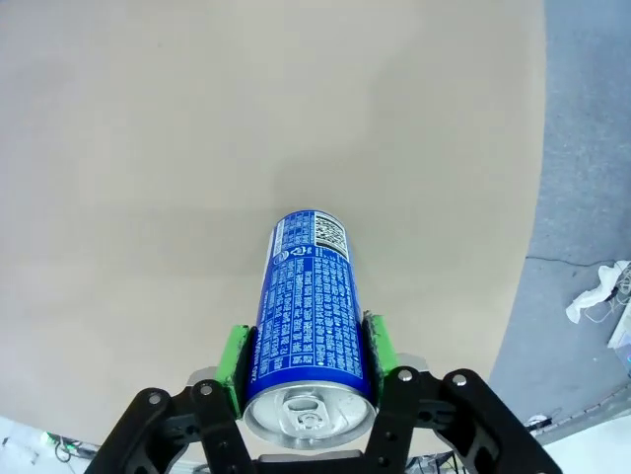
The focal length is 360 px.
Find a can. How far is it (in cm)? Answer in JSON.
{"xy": [308, 390], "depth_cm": 11.8}
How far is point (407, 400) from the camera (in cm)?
10.7
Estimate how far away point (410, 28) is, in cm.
17.0
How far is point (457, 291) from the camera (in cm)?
24.7
